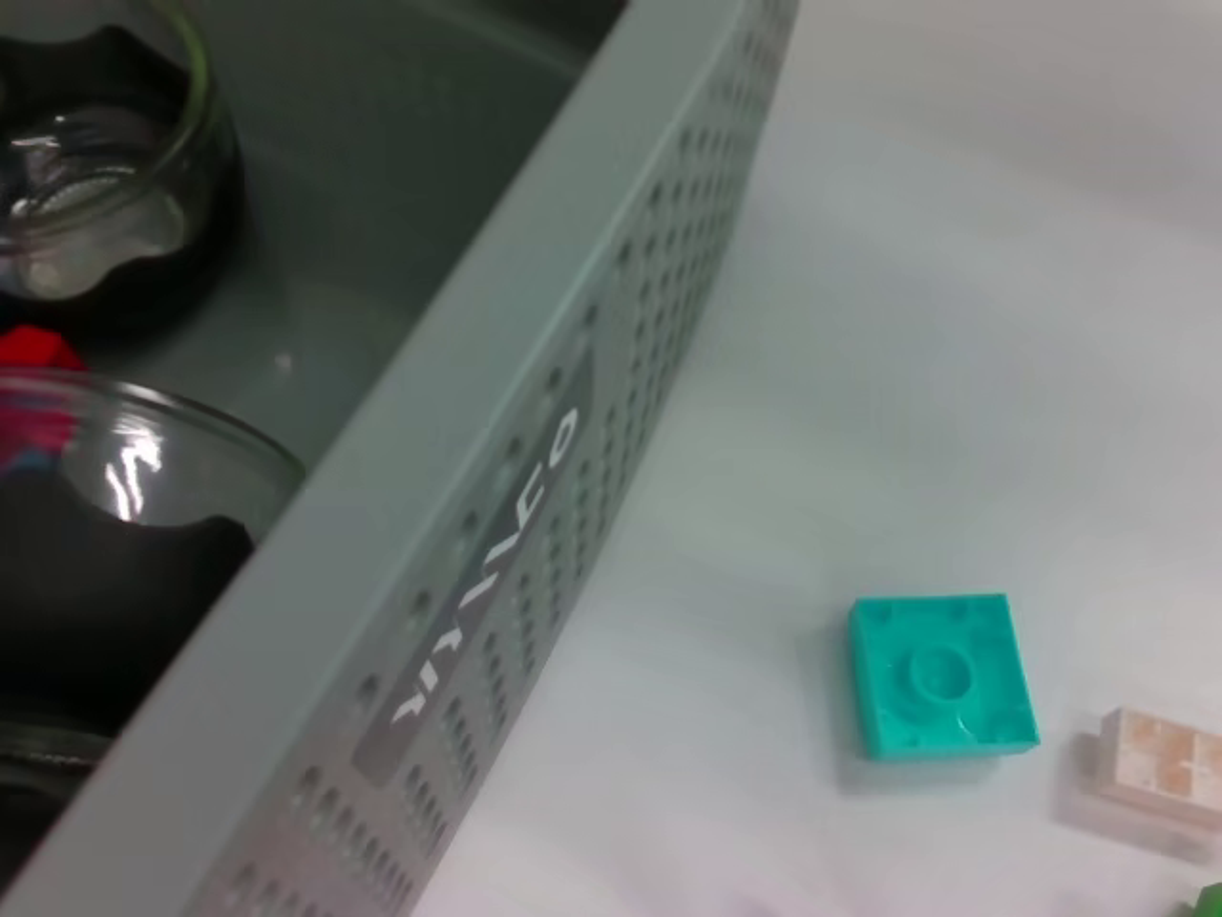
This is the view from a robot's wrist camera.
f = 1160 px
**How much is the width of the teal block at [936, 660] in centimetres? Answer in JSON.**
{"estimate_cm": 3.3}

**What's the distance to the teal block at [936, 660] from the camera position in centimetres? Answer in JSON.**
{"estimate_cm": 23.9}

